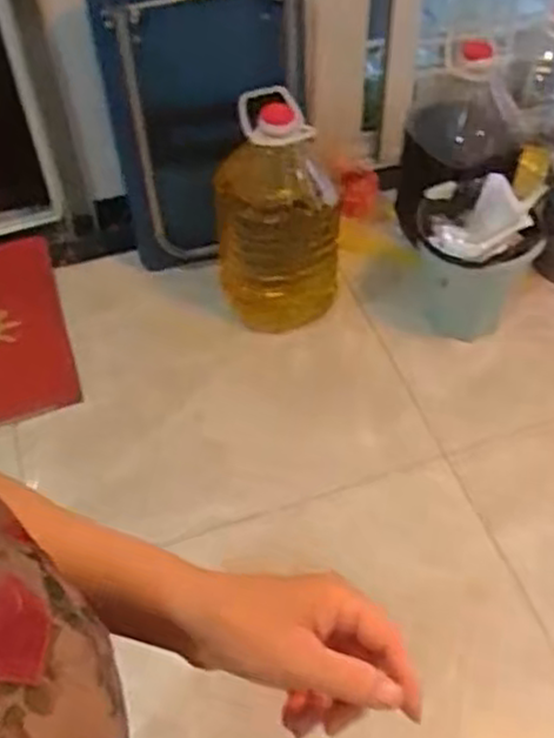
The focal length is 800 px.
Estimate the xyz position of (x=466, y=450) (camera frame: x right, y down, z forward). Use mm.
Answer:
(388, 165, 1654)

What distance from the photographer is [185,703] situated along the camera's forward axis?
3.817 ft

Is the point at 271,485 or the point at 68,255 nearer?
the point at 271,485

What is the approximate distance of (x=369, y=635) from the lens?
0.457 metres

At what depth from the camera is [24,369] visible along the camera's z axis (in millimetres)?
1824

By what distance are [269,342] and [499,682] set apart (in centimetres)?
81.4

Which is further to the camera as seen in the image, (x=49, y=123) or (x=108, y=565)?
(x=49, y=123)

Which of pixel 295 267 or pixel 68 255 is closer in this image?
pixel 295 267

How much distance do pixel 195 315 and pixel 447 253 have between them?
0.626m

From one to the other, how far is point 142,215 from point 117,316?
264mm

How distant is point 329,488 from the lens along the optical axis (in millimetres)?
1571

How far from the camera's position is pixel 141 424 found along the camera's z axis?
174.8 cm

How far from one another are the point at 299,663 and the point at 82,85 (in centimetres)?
161.6

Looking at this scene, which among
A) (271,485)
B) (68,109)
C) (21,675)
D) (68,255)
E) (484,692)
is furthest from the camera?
(68,255)

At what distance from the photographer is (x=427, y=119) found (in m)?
1.673

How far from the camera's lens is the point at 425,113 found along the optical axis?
168.1cm

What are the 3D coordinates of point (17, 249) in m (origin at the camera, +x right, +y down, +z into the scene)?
(-0.638, -0.295, 1.964)

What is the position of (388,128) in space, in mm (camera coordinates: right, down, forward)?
(302, -651, 2110)

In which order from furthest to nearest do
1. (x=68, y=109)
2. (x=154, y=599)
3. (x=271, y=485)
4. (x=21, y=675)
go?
(x=68, y=109) > (x=271, y=485) > (x=154, y=599) > (x=21, y=675)

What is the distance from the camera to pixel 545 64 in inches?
75.45

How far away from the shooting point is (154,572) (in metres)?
0.448

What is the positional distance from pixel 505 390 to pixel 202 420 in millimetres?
647

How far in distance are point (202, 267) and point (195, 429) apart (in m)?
0.415
